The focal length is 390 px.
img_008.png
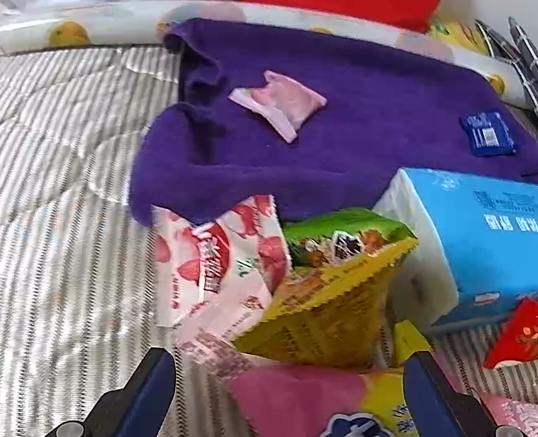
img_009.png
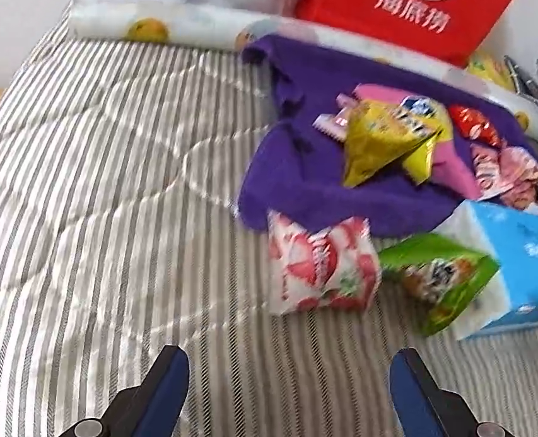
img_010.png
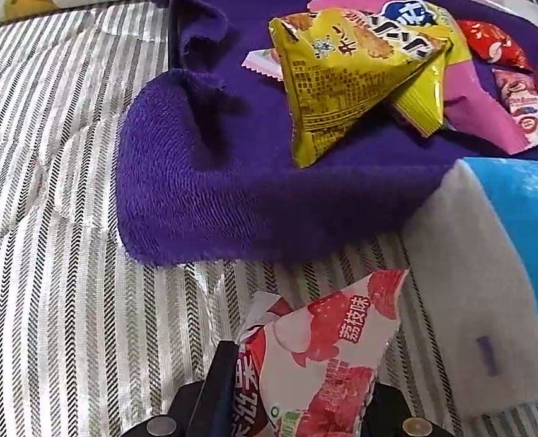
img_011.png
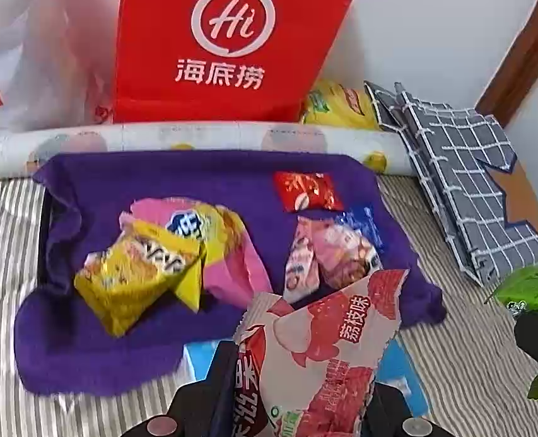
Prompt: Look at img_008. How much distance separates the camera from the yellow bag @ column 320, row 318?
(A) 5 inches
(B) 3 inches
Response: (A) 5 inches

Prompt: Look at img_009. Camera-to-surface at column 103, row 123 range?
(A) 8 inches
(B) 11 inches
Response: (B) 11 inches

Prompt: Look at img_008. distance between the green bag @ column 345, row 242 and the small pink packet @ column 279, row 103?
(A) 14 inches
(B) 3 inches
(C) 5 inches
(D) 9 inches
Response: (C) 5 inches

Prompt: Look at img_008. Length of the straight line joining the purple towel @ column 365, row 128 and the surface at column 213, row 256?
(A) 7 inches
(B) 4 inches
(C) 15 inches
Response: (A) 7 inches

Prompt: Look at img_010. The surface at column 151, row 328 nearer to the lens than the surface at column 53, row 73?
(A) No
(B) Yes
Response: (B) Yes

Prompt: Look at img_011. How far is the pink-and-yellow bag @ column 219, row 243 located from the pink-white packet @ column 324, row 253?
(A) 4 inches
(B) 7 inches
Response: (A) 4 inches

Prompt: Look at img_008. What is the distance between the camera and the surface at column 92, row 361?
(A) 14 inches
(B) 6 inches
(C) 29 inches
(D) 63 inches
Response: (B) 6 inches

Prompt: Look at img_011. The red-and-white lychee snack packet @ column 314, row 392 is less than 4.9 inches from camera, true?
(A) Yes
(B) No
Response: (A) Yes

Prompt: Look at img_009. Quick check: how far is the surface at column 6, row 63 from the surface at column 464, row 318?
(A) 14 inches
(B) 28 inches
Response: (B) 28 inches

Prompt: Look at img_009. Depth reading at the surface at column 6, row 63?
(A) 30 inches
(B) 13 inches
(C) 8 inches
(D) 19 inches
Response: (D) 19 inches

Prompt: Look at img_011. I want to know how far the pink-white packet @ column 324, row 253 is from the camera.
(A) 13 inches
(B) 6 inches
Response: (A) 13 inches

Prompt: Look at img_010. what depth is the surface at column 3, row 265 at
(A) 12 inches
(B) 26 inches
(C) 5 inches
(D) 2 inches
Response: (C) 5 inches

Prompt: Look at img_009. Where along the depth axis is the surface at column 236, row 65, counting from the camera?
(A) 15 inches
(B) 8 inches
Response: (A) 15 inches

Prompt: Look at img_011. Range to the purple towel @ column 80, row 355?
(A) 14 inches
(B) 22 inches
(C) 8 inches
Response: (C) 8 inches

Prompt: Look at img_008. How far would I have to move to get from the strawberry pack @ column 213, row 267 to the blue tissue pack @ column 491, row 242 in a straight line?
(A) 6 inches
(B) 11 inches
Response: (A) 6 inches

